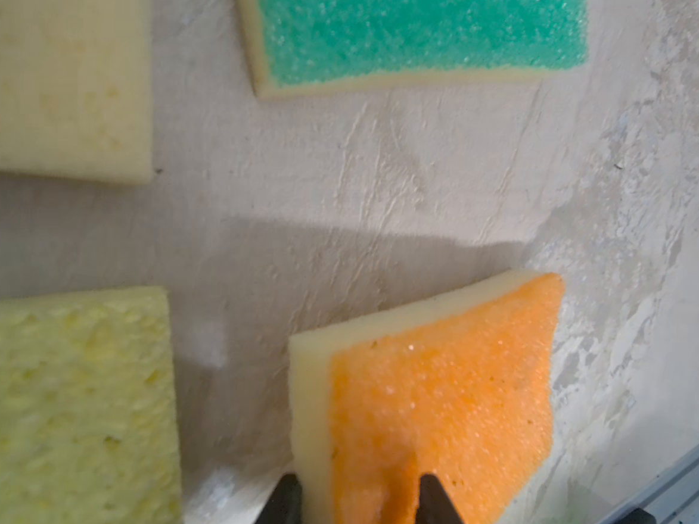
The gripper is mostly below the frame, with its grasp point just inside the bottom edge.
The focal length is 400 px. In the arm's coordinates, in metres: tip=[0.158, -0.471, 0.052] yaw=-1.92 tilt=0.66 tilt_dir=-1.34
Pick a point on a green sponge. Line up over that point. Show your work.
Green sponge: pixel (368, 3)
Going straight down, the gripper lands at: (364, 496)
Error right in the picture: about 0.013 m
Error up in the picture: about 0.113 m
Picture right, in the arm's axes = (cos(yaw), sin(yaw)) = (cos(-1.92), sin(-1.92)) = (-0.342, -0.940)
Picture up, in the arm's axes = (-sin(yaw), cos(yaw)) = (0.940, -0.342)
Move = error right * picture right + error up * picture up = 0.013 * (-0.342, -0.940) + 0.113 * (0.940, -0.342) = (0.102, -0.051) m
Goal = tip + move = (0.158, -0.471) + (0.102, -0.051) = (0.260, -0.522) m
Length of the move = sqrt(0.102^2 + (-0.051)^2) = 0.114 m
Lined up already (within 0.02 m)? 0.114 >= 0.02, so no
